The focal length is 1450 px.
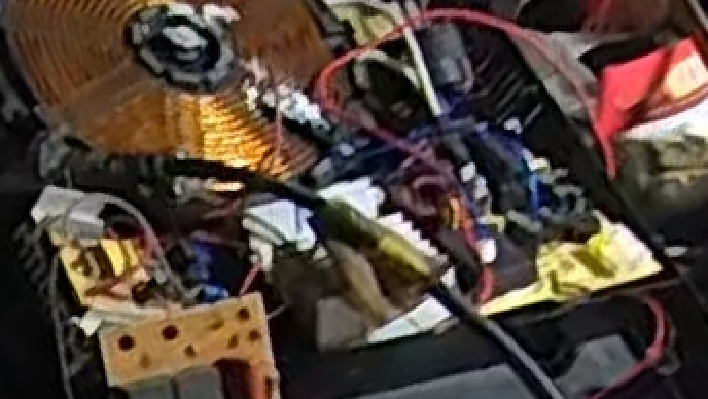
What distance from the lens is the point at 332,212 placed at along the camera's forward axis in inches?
19.74

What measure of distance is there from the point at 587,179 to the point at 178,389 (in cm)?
23.1

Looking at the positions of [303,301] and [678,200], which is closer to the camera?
[303,301]

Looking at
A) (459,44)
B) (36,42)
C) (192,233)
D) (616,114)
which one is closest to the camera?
(192,233)

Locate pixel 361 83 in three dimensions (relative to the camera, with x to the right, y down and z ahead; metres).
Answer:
(0.003, -0.051, 0.645)

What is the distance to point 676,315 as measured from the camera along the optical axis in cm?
56.7

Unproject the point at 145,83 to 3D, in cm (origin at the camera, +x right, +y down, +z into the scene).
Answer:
(-8.5, -4.8, 58.7)

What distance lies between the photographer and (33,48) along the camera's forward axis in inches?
22.66

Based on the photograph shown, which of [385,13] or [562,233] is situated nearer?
[562,233]

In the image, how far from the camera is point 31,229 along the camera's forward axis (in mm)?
500

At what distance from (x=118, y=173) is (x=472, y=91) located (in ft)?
0.677

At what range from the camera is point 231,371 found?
466 mm

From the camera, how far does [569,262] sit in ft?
1.896

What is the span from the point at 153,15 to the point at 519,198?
170mm

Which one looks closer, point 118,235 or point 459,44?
point 118,235

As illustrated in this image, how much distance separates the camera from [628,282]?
56.6cm

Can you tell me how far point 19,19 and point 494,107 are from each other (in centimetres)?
21.4

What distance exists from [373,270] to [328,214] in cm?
2.5

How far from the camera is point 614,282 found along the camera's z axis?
22.44 inches

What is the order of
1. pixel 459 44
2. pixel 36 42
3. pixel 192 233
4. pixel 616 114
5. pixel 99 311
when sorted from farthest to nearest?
pixel 616 114, pixel 459 44, pixel 36 42, pixel 192 233, pixel 99 311

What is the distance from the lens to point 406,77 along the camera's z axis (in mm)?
638

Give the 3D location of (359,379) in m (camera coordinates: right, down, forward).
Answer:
(0.002, 0.065, 0.524)

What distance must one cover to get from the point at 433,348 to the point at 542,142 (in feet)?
0.503
